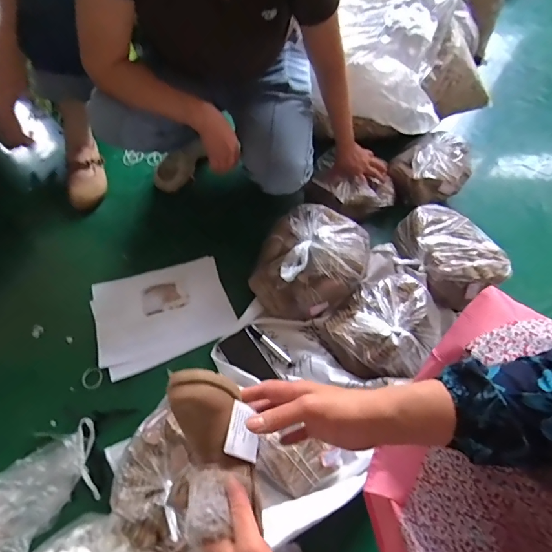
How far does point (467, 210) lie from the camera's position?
1.213 m

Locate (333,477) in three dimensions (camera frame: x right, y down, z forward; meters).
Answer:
(0.105, 0.370, 0.720)

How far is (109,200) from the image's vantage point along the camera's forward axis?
1164 mm

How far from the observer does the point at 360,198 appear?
0.993m

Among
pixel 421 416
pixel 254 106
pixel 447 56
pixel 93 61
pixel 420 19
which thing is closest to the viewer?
pixel 421 416

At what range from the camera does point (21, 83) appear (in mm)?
974

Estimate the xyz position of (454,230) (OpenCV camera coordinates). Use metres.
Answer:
(0.422, -0.107, 0.923)

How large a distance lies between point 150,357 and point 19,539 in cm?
37.8

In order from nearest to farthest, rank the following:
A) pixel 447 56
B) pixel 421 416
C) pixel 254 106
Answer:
pixel 421 416 < pixel 254 106 < pixel 447 56

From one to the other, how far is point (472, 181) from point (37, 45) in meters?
1.127

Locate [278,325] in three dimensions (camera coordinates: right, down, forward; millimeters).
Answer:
(5, 115, 906)

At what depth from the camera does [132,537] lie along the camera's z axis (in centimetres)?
65.0

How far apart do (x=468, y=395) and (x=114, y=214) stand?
1068mm

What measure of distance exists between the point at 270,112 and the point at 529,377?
0.690 m

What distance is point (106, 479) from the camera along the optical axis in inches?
30.03

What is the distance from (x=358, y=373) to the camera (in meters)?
0.849

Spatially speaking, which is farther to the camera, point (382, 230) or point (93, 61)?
point (382, 230)

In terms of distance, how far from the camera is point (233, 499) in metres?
0.370

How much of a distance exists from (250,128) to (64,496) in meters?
0.814

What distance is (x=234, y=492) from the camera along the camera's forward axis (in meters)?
0.374

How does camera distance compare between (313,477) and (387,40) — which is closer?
(313,477)

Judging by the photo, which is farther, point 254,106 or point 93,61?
point 254,106

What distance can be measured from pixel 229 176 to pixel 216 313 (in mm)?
402
